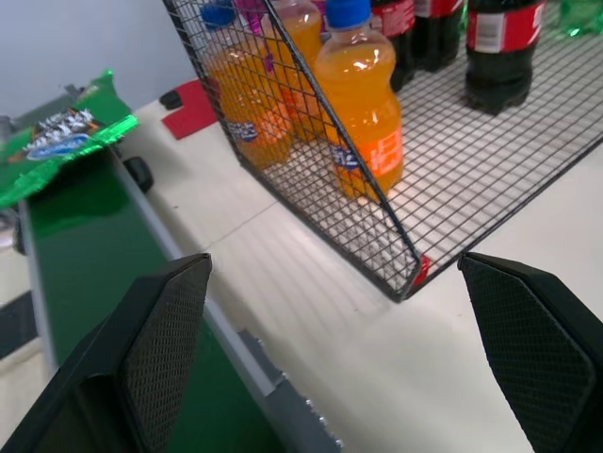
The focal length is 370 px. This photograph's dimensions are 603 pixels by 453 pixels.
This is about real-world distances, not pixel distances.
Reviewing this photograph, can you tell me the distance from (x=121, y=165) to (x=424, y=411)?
32.9cm

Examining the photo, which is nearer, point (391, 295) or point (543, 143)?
point (391, 295)

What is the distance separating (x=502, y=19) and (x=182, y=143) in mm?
371

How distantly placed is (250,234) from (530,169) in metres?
0.244

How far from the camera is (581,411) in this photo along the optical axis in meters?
0.060

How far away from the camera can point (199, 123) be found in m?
0.500

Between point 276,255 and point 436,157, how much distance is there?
17.3cm

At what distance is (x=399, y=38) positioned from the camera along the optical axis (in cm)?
37.5

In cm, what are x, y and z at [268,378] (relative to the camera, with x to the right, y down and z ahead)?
(-1.6, 6.7, 16.7)

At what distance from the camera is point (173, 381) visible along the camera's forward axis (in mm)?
75

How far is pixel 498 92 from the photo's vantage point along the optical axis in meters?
0.341

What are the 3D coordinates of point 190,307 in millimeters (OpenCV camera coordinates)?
(-26, 18, 87)

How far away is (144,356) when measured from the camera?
0.065 metres

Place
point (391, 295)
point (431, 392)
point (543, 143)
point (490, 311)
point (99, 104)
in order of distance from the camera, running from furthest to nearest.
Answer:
point (99, 104)
point (543, 143)
point (391, 295)
point (431, 392)
point (490, 311)

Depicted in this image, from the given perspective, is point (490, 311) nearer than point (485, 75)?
Yes

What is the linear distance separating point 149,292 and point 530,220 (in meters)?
0.277

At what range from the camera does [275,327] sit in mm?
266

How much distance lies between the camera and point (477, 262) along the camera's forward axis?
9.5 centimetres

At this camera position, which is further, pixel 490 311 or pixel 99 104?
pixel 99 104

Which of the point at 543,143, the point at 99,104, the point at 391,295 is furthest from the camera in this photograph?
the point at 99,104

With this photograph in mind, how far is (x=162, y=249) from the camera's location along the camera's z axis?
249mm

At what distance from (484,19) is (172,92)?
17.51 inches

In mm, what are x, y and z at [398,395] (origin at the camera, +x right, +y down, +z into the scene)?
(55, 96, 213)
